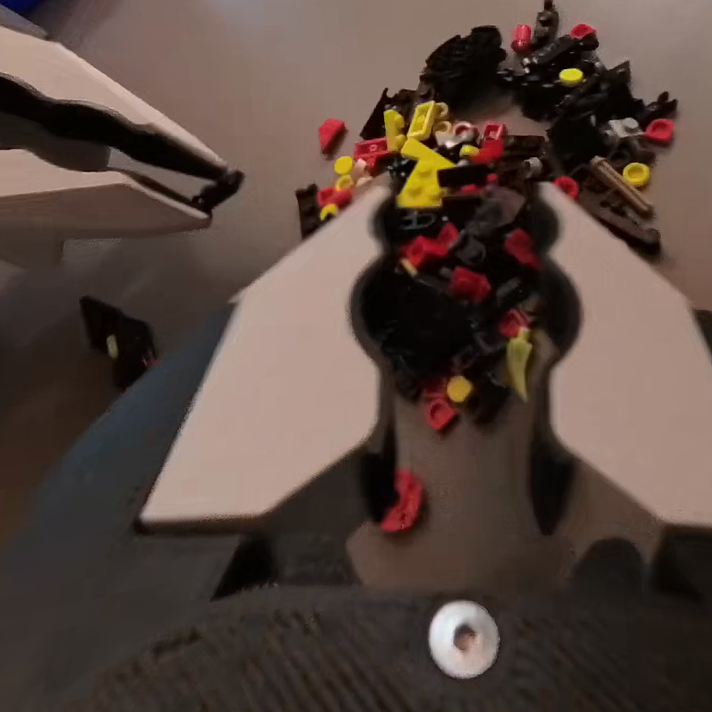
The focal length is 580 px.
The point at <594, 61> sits 176 millimetres from the camera.
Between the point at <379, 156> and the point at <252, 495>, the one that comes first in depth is the point at <252, 495>.
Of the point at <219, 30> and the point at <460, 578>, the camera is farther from the point at <219, 30>.
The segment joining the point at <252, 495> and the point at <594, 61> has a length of 182 millimetres.
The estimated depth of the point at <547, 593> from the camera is 152 millimetres.
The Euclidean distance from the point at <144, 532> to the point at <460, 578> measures 111 millimetres.
